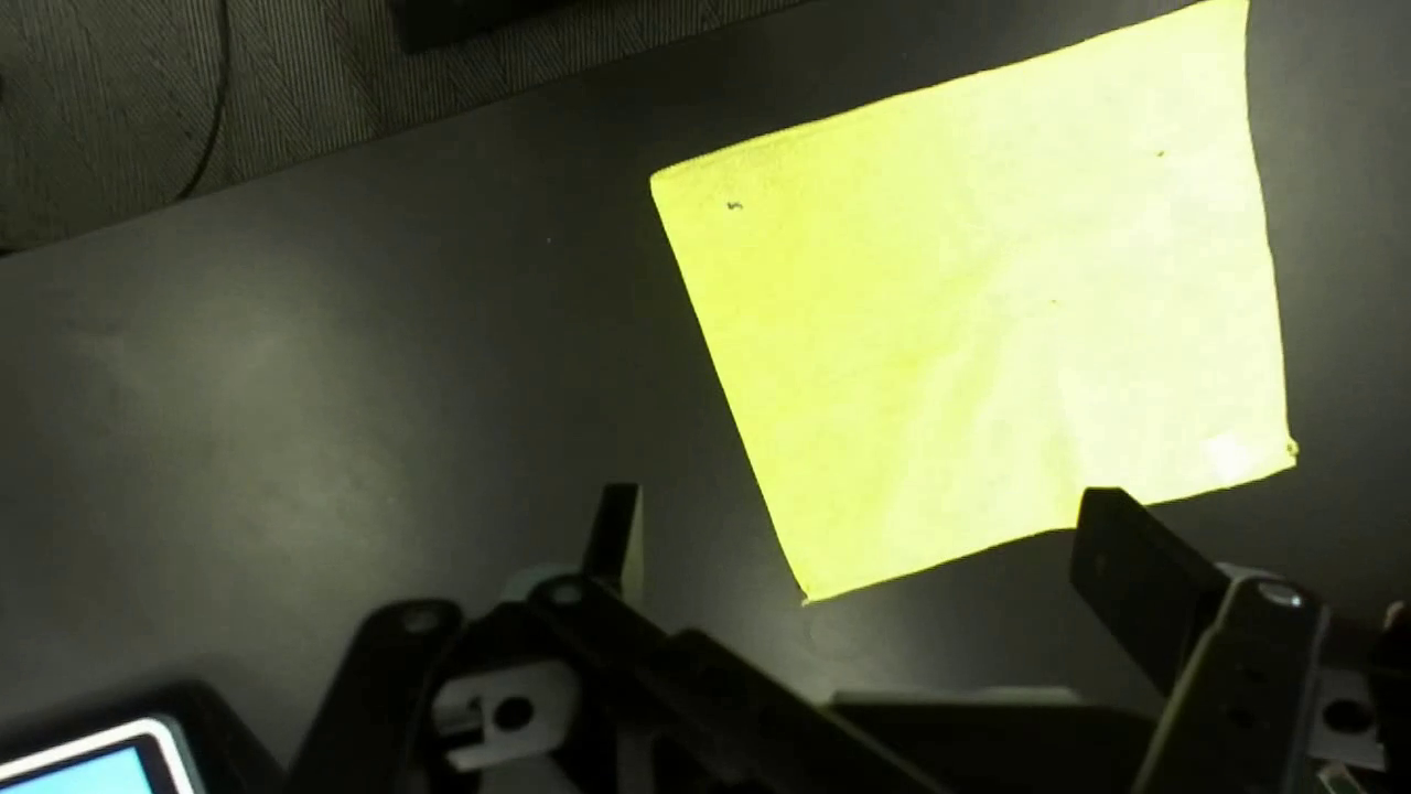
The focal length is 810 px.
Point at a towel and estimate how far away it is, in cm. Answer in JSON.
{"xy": [982, 298], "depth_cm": 52.7}
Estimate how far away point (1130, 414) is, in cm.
55.3
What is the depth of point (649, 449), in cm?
55.5
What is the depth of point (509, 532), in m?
0.572
